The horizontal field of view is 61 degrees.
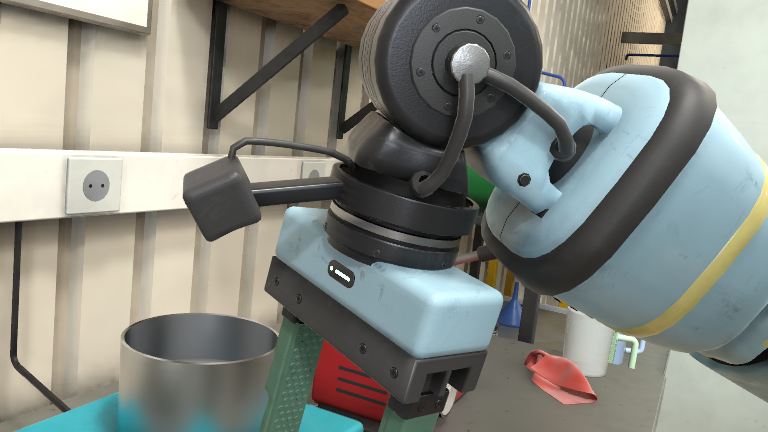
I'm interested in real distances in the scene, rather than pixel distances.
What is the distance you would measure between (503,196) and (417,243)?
0.244 ft

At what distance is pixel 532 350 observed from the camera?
51.23 inches

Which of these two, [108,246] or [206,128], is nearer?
[108,246]

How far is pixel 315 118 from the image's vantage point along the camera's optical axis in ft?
4.33

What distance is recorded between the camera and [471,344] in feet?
0.91

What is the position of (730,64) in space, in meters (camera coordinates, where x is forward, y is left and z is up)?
(2.370, -1.255, 0.549)

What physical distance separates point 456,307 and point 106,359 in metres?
0.81

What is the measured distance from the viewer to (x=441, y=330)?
0.26 meters

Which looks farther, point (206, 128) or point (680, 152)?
point (206, 128)

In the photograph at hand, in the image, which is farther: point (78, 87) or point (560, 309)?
point (560, 309)

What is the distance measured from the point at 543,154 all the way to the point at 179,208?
78.1 centimetres

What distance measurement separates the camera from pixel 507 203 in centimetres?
32.1

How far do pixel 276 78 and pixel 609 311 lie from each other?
0.99m

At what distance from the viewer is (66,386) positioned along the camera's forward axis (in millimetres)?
894

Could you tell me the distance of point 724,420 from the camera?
2.46 metres

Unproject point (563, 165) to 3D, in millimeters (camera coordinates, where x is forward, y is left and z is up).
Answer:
(286, -78, 22)

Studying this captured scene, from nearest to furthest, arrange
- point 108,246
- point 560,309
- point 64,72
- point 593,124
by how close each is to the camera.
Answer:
point 593,124 < point 64,72 < point 108,246 < point 560,309

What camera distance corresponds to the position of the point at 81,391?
90.5 cm

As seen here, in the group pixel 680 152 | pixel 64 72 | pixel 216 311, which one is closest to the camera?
pixel 680 152

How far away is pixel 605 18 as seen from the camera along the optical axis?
4016 millimetres

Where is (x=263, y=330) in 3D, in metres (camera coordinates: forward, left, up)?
(0.660, 0.122, -0.116)

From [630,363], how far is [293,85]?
3.090 feet

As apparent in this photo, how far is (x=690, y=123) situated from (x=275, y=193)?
6.52 inches
